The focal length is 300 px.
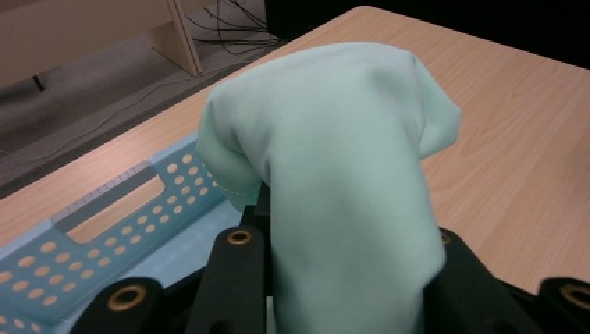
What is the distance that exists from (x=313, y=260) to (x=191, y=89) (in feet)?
5.76

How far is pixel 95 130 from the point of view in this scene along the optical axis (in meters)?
1.50

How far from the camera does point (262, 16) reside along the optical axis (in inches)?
81.69

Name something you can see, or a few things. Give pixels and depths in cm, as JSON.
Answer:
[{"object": "cloth", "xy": [334, 181], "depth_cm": 6.9}]

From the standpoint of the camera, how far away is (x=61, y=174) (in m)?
0.37

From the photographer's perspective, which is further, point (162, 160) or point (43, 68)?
point (43, 68)

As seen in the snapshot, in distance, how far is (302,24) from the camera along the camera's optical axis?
4.457 ft

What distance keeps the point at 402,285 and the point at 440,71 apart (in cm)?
47.0

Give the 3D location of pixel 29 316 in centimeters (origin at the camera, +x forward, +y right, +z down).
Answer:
(23.5, -20.7, 11.7)

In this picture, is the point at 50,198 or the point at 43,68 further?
the point at 43,68

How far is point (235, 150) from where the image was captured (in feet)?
0.33

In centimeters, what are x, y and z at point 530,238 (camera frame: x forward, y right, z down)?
(27.6, 21.7, 6.6)

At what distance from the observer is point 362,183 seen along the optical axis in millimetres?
66

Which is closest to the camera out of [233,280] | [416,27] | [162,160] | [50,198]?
[233,280]

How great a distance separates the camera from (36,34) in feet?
3.84

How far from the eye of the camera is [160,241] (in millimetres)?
293

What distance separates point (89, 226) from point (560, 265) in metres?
0.45

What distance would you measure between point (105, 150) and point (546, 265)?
0.49 m
